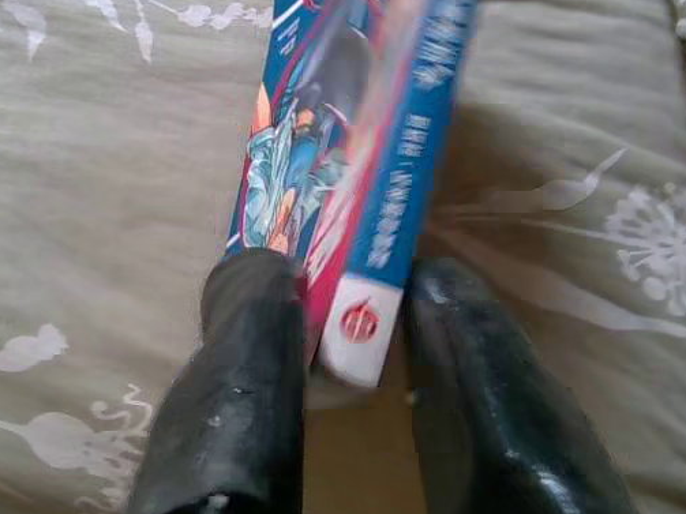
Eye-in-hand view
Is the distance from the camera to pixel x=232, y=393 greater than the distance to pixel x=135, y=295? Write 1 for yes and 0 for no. 0
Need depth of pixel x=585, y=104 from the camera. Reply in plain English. I'd estimate 25.9 cm.
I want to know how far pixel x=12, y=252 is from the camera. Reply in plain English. I'd estimate 24.1 cm.
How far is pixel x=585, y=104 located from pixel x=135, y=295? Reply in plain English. Best guess: 22.3 cm.
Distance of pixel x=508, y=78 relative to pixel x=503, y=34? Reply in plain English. Roughly 2.7 cm.
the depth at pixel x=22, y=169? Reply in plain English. Close to 25.4 cm.
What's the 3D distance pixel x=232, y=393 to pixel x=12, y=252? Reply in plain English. It's about 22.9 cm.
